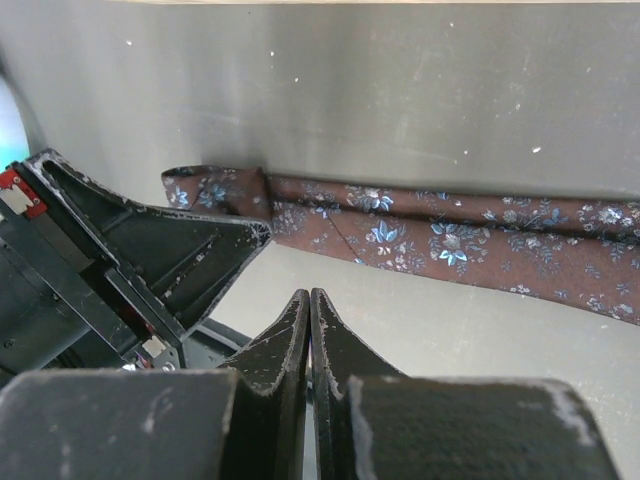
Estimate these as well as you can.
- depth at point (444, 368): 24.3 cm
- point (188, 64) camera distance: 25.9 cm
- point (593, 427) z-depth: 3.1 cm
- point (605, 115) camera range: 15.4 cm
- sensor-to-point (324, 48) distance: 20.5 cm
